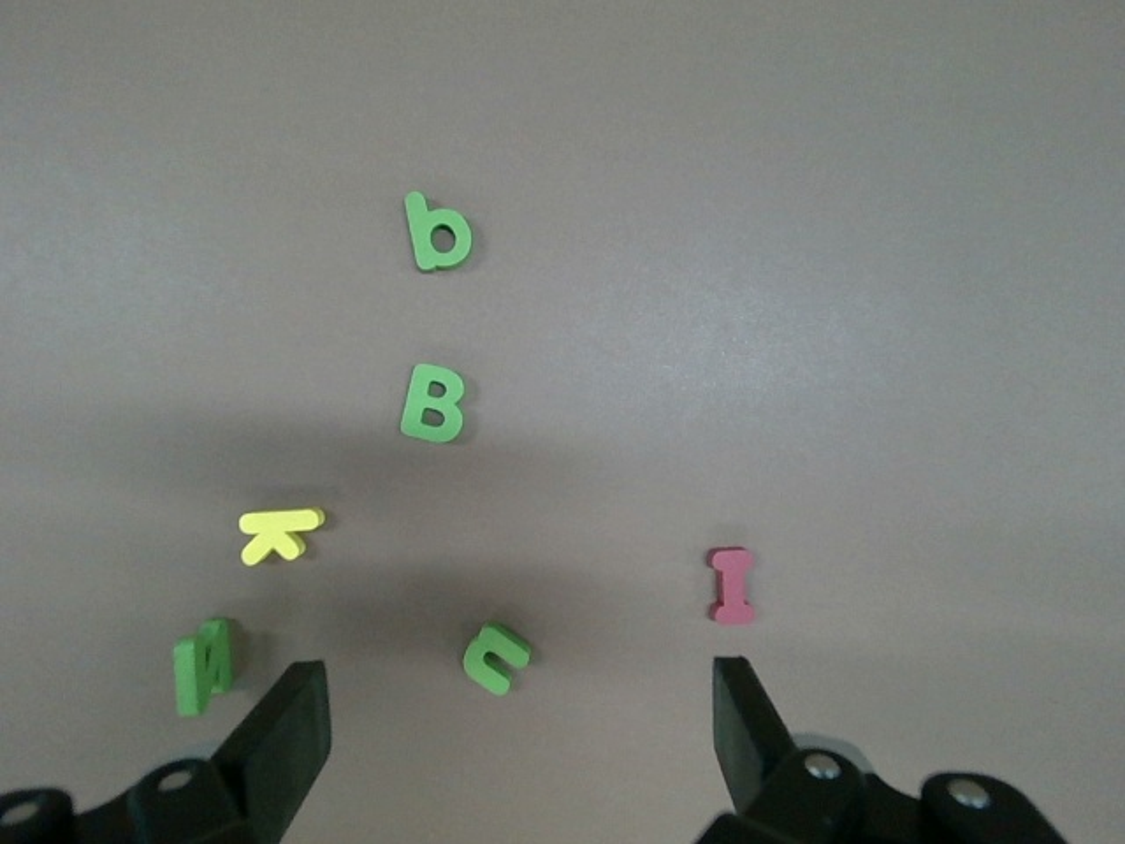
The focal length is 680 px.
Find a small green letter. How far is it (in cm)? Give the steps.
Position in the image: (424, 220)
Edge pixels: (409, 233), (468, 224)
Size in pixels = sqrt((468 - 409)^2 + (233 - 224)^2) = 60 px
Physical size ≈ 2.5 cm
Depth = focal length * physical size / size in pixels = 680 * 2.5 / 60 = 28.3 cm
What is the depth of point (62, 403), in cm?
28.7
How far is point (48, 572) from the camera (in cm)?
29.1
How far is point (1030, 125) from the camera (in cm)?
28.4
